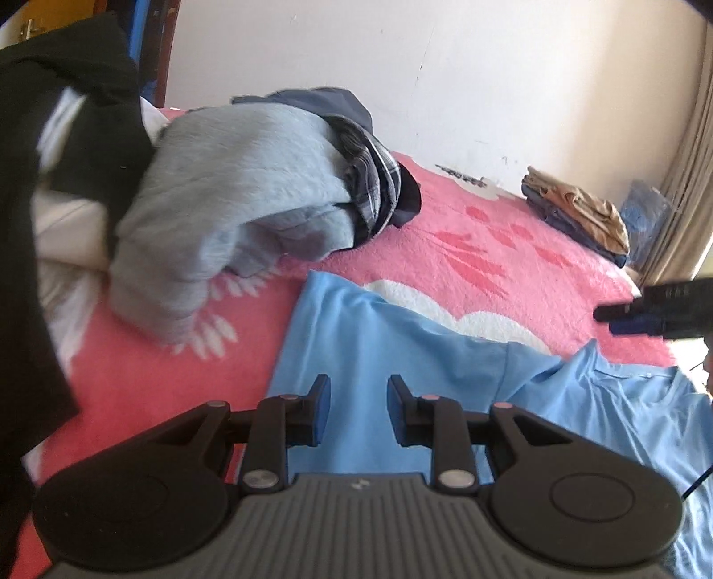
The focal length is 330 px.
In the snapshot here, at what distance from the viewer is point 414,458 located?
0.556ft

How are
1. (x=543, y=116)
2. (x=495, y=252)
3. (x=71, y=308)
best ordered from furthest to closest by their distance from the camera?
(x=543, y=116)
(x=495, y=252)
(x=71, y=308)

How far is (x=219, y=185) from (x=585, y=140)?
164.1 cm

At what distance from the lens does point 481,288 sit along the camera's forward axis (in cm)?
33.0

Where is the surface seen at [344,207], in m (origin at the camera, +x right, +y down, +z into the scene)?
(-0.010, -0.073, 0.242)

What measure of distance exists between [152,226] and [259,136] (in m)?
0.084

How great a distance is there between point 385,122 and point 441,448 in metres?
1.474

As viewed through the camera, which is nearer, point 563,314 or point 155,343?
point 155,343

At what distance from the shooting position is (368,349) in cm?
22.0

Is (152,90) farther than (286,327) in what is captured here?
Yes

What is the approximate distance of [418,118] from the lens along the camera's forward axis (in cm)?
125.2

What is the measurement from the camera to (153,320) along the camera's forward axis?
6.43 inches

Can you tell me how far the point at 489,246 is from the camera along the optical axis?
424 millimetres

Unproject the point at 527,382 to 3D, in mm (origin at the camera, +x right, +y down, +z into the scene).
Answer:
(124, 56, 216)

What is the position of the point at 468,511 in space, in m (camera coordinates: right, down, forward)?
(0.020, 0.037, 0.050)

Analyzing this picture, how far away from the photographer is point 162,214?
0.158m

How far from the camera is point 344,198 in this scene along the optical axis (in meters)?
0.229

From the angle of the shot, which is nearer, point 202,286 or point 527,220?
point 202,286

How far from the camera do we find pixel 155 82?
4.063ft

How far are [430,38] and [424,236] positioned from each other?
1.231 meters

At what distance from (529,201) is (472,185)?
165mm

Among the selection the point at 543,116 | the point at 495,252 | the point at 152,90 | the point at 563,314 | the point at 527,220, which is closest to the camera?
the point at 563,314

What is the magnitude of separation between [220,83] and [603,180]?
1.917m
